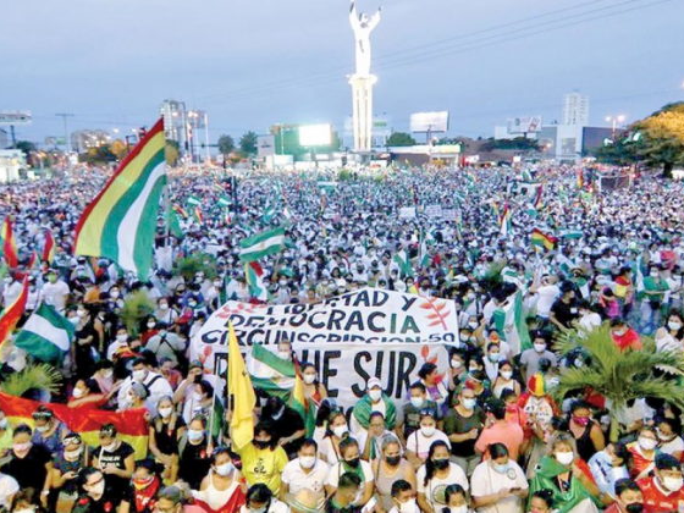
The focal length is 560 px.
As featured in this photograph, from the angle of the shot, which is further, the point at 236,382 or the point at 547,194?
the point at 547,194

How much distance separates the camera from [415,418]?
5.15 meters

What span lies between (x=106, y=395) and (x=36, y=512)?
6.33ft

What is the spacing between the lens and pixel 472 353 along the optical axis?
669 cm

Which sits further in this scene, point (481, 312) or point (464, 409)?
point (481, 312)

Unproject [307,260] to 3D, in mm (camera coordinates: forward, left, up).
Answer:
(13875, 843, -105)

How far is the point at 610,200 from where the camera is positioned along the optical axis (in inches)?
1176

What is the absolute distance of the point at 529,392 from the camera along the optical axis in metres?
5.36

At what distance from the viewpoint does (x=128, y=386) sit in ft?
19.2

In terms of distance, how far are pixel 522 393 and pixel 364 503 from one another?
2111mm

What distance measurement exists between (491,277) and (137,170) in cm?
790

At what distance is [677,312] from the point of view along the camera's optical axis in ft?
26.2

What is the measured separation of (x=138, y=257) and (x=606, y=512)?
16.4ft

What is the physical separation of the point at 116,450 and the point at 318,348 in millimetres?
2386

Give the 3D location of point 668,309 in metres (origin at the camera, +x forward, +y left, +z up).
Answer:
(9.33, -5.61, -0.91)

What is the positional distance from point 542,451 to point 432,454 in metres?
1.26

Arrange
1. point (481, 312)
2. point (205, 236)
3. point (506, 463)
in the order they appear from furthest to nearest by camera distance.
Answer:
point (205, 236) → point (481, 312) → point (506, 463)

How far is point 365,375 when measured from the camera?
638 cm

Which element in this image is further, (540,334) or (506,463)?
(540,334)

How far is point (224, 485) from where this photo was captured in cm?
427

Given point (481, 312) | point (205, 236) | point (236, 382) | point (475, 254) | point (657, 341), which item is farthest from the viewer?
point (205, 236)

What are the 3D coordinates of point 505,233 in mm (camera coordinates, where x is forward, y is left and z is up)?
(16867, -4974, 689)

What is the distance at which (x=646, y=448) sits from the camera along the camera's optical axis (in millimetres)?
4275
